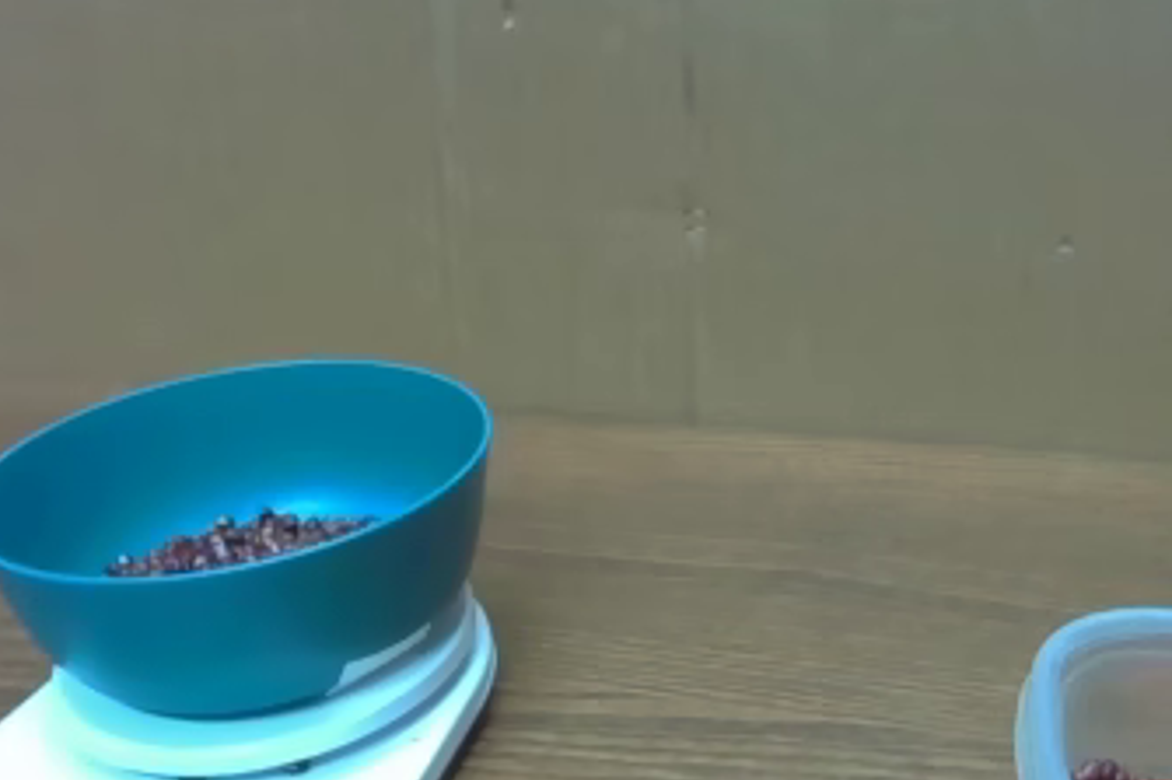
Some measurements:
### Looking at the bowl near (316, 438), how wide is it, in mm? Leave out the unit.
137

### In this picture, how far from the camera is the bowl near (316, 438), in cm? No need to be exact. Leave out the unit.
46

